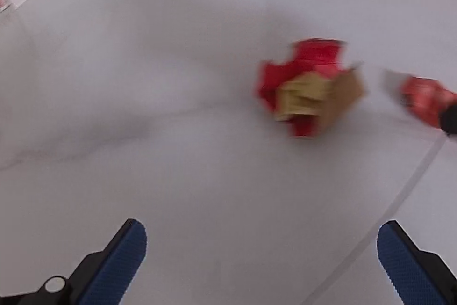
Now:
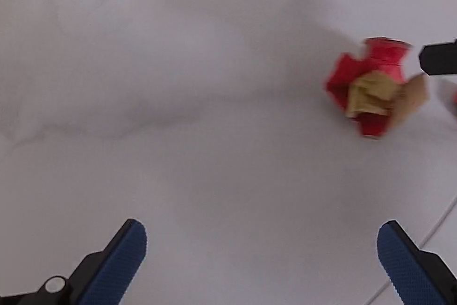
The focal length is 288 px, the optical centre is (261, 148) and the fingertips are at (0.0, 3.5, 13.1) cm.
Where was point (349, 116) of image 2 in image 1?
[278, 119]
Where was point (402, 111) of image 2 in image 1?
[333, 109]
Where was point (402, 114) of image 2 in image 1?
[336, 112]
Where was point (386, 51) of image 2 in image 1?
[319, 51]
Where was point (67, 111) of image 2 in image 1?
[41, 136]
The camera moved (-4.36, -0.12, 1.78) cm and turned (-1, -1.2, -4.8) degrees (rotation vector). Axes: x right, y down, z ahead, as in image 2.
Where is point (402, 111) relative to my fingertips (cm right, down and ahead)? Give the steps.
In image 1: (333, 109)
Lens distortion: too large to triangulate
Estimated depth ≈ 19.2 cm
Right of the camera ≈ 10.3 cm
Down from the camera ≈ -2.7 cm
Offset = (right, down, depth) - fingertips = (10.3, -2.7, 19.2) - (0.0, 3.5, 13.1) = (10.3, -6.2, 6.1) cm
Between the fingers? no
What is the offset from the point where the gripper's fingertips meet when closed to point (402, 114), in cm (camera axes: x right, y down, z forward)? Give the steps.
In image 1: (336, 112)
Lens distortion: too large to triangulate
Estimated depth ≈ 19.3 cm
Right of the camera ≈ 10.4 cm
Down from the camera ≈ -2.4 cm
Offset = (right, down, depth) - fingertips = (10.4, -2.4, 19.3) - (0.0, 3.5, 13.1) = (10.4, -5.9, 6.2) cm
Between the fingers? no
